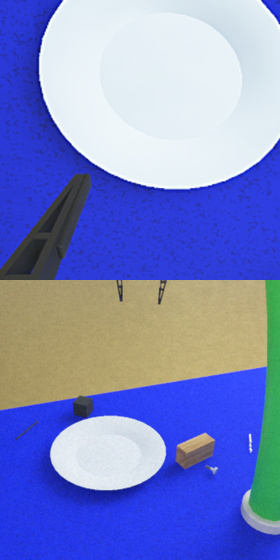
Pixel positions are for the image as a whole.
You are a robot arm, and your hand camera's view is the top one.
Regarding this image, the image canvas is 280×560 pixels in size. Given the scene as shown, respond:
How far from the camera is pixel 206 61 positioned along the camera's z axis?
0.418 meters

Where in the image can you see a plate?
(168, 75)

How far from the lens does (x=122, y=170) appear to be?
48.5cm

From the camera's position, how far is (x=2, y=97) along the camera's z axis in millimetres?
483

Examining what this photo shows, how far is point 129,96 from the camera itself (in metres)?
0.452
